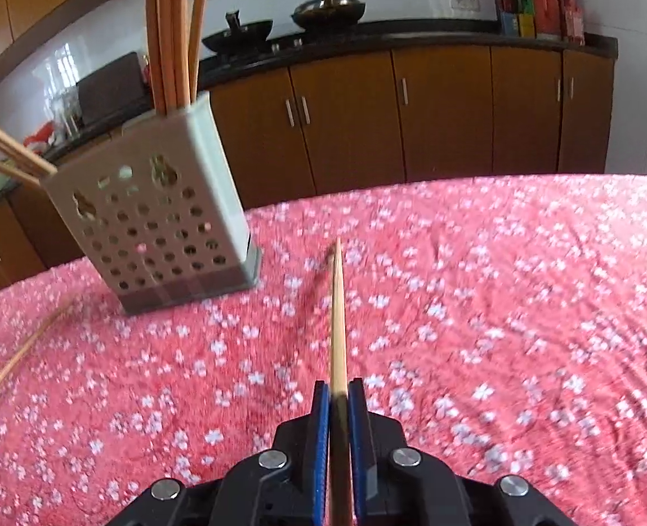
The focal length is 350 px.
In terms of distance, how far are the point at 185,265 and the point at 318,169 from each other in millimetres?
1204

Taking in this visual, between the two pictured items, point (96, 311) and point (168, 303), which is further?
point (96, 311)

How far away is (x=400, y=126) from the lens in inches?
51.08

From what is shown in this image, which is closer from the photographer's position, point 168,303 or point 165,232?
point 165,232

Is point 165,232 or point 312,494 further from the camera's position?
point 165,232

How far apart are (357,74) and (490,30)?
104.0 centimetres

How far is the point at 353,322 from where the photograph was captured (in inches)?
8.61

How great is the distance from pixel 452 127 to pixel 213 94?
0.95m

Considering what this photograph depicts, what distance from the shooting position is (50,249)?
1.43 metres

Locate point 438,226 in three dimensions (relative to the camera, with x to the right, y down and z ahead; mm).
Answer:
(99, -33, 289)

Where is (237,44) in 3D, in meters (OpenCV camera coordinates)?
(-0.361, -0.923, 1.216)

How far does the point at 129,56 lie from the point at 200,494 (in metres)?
2.06

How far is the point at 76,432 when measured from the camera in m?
0.18

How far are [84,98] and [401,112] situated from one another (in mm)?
1698

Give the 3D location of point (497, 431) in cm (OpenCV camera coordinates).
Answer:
(8.5, 8.0, 13.9)

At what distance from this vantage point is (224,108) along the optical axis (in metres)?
1.20

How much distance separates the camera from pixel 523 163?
1.39 meters

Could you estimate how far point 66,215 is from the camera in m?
0.21

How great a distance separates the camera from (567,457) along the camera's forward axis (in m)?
0.12

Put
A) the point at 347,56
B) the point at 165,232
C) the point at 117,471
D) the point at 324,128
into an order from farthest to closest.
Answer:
the point at 324,128 → the point at 347,56 → the point at 165,232 → the point at 117,471

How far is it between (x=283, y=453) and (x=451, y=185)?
1.099ft

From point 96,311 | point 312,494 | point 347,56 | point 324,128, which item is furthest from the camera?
point 324,128

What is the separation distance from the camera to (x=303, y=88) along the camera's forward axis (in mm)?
1185
